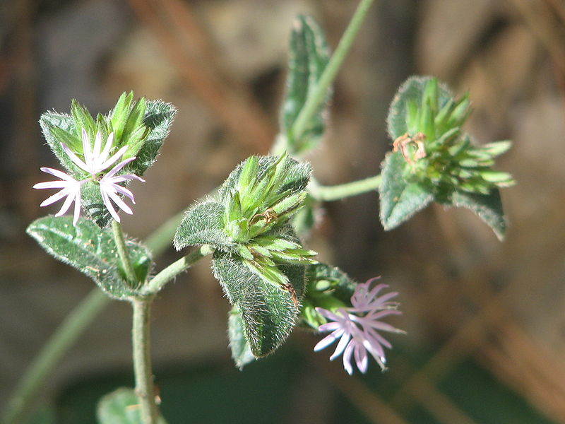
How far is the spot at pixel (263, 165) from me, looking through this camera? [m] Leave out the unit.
0.103
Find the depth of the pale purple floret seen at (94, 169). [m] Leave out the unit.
0.097
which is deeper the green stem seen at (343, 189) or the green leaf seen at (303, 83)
green leaf
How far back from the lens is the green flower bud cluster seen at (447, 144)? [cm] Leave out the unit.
11.5
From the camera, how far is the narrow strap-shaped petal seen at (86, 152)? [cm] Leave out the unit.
9.8
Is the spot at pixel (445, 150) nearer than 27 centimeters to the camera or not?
Yep
